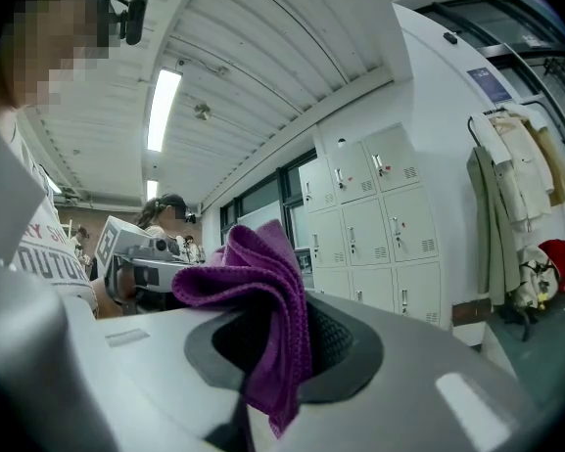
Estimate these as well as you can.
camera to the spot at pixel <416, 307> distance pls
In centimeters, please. about 61.3 centimeters
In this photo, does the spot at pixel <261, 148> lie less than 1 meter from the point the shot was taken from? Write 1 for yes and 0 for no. 0
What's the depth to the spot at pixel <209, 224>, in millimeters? about 3851 millimeters
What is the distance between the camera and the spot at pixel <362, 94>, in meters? about 1.217 meters
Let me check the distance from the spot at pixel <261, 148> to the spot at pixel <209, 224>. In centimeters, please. about 257.6 centimeters
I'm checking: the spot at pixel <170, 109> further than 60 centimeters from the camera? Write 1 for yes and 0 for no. 1
